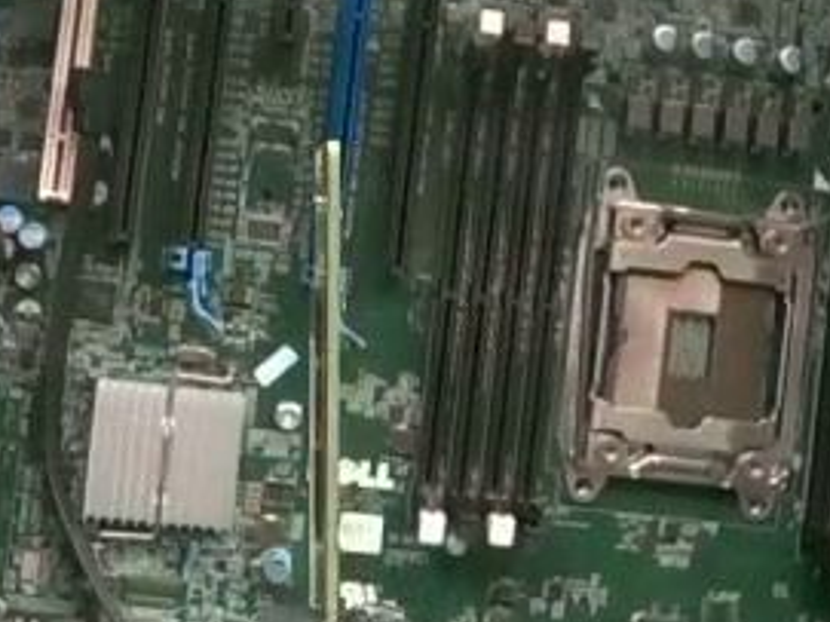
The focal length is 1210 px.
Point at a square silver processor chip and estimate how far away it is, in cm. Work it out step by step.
Pixel: (693, 301)
Edge pixels: (677, 482), (698, 214)
Apparent size = sqrt((698 - 677)^2 + (482 - 214)^2) = 269 px
Physical size ≈ 8.3 cm
Distance = focal length * physical size / apparent size = 1210 * 8.3 / 269 = 37.3 cm
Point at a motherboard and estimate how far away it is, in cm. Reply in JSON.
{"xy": [589, 72], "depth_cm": 36.5}
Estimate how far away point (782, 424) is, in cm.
37.4
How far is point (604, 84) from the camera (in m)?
0.375
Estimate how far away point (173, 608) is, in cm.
36.2
